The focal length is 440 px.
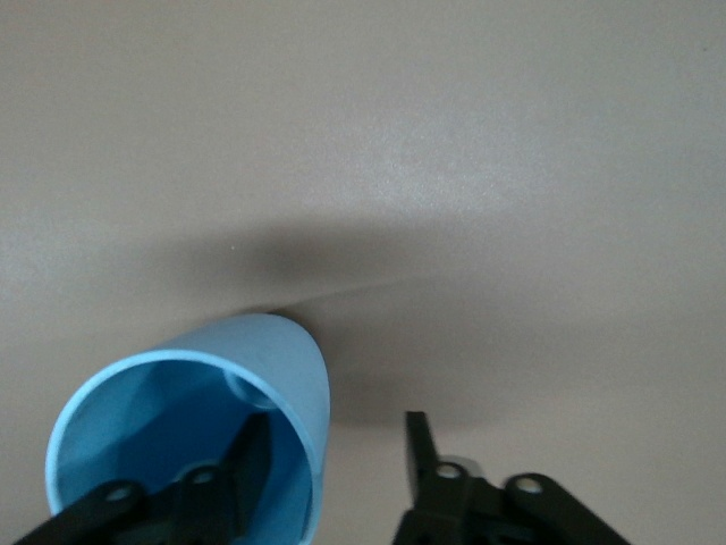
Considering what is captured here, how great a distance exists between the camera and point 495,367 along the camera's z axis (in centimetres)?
22.8

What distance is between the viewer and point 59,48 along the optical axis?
0.214 m

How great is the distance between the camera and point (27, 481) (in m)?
0.241

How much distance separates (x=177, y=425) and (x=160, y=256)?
0.086 m

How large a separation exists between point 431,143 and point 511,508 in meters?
0.165

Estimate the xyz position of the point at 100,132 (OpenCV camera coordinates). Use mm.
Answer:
(-133, -71, 219)

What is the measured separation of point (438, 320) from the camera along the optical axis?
0.226m

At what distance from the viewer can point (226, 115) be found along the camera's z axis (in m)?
0.216

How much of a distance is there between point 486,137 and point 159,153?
0.535 ft

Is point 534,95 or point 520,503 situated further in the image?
point 534,95

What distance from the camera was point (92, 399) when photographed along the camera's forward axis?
5.26 inches

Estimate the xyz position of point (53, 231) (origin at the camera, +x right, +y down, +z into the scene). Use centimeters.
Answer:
(-16.1, -2.2, 22.5)

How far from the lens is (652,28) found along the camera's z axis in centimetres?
20.8

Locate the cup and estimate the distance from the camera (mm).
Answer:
[194,436], 198 mm

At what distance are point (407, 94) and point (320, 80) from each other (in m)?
0.043

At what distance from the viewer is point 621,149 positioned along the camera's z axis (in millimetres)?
214
